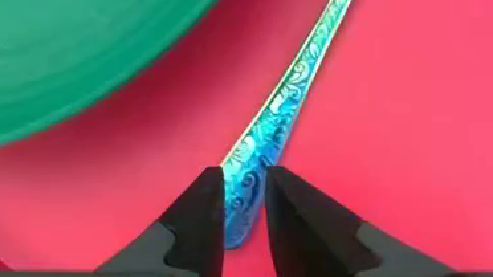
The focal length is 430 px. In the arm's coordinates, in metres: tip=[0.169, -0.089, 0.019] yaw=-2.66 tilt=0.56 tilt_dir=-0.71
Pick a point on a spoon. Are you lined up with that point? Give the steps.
Spoon: pixel (259, 146)
Spot straight below the gripper: (251, 180)
Error right in the image ~ 0.003 m
Error up in the image ~ 0.010 m
Image right, in the arm's axes = (cos(yaw), sin(yaw)) = (cos(-2.66), sin(-2.66)) = (-0.886, -0.463)
Image up, in the arm's axes = (-sin(yaw), cos(yaw)) = (0.463, -0.886)
Move = error right * image right + error up * image up = 0.003 * (-0.886, -0.463) + 0.010 * (0.463, -0.886) = (0.002, -0.010) m
New position = tip + move = (0.169, -0.089) + (0.002, -0.010) = (0.171, -0.099) m
Length of the move = sqrt(0.002**2 + (-0.010)**2) = 0.010 m
Lined up (within 0.02 m)? 0.010 < 0.02, so yes
